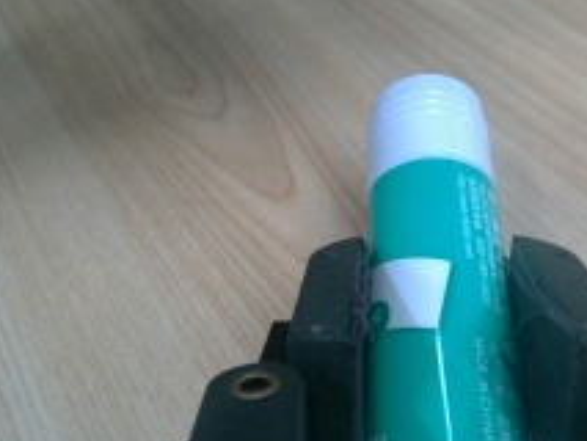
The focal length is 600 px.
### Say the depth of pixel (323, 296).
84 mm.

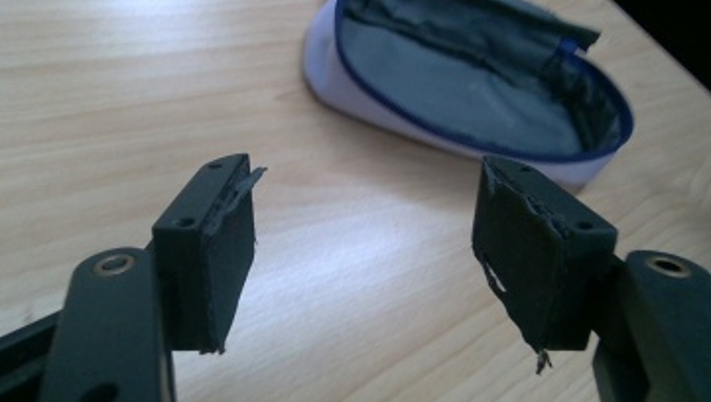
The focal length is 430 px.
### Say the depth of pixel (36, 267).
163 mm.

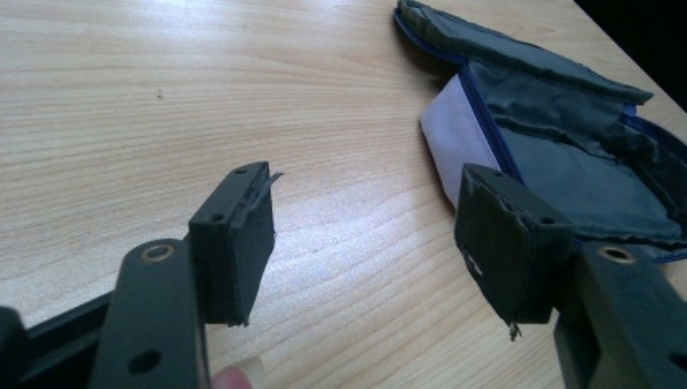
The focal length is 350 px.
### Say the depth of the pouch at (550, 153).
261 mm.

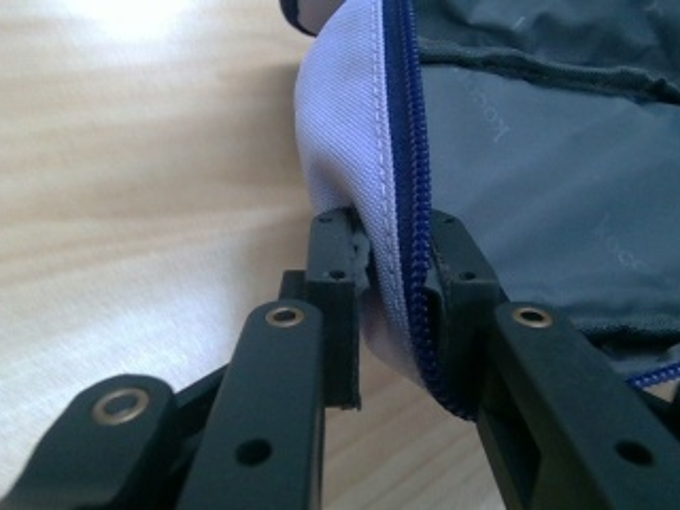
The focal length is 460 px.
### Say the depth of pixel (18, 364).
143 mm.

